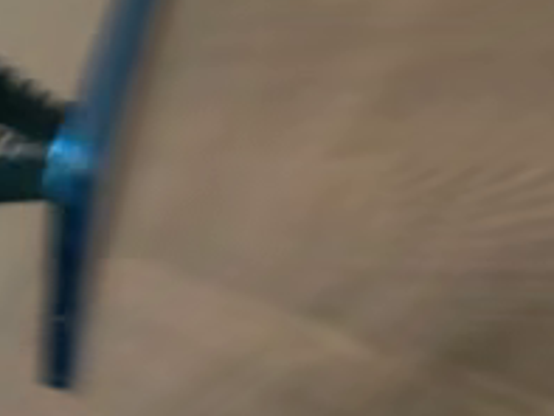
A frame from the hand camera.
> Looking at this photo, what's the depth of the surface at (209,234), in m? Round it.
In this image, the depth of the surface at (209,234) is roughly 0.71 metres.
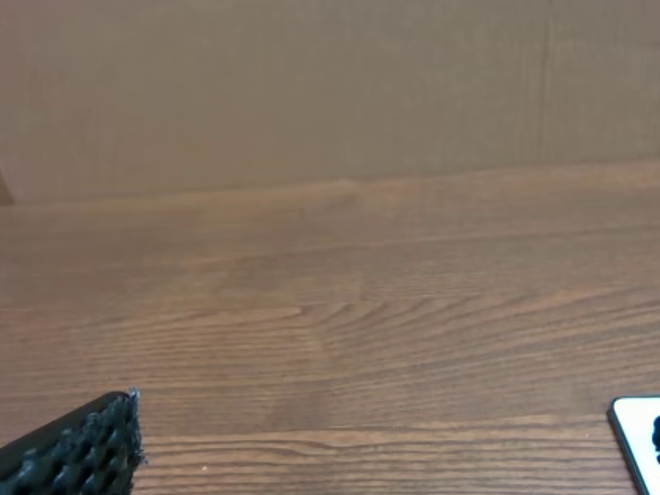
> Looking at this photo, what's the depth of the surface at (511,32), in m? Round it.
In this image, the depth of the surface at (511,32) is roughly 0.53 metres.
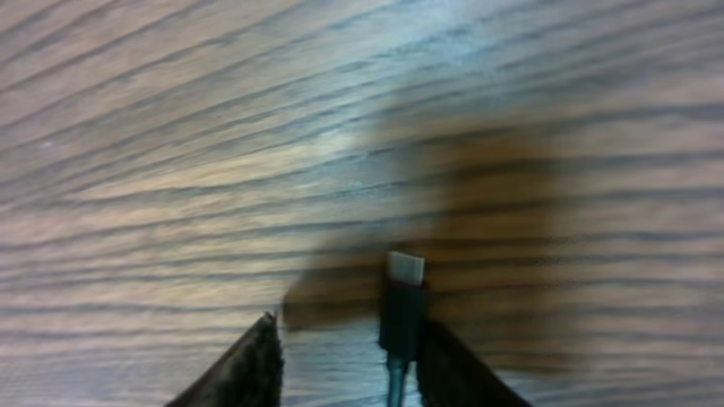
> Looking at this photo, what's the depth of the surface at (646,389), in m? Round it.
In this image, the depth of the surface at (646,389) is roughly 0.09 metres.
